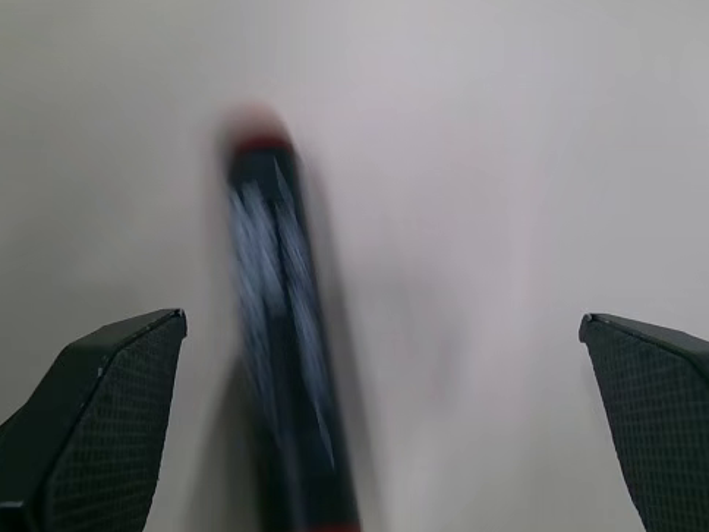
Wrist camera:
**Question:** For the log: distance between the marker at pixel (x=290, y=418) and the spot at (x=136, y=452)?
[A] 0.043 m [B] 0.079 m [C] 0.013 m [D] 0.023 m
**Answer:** A

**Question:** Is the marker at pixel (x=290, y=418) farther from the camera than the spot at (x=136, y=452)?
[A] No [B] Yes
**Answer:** B

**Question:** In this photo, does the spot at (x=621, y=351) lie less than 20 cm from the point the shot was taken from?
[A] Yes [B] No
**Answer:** A

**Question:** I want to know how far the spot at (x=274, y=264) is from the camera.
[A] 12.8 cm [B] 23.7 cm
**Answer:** A

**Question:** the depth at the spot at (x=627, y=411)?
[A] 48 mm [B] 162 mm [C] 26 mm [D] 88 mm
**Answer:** D

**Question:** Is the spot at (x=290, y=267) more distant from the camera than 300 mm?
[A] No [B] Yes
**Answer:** A

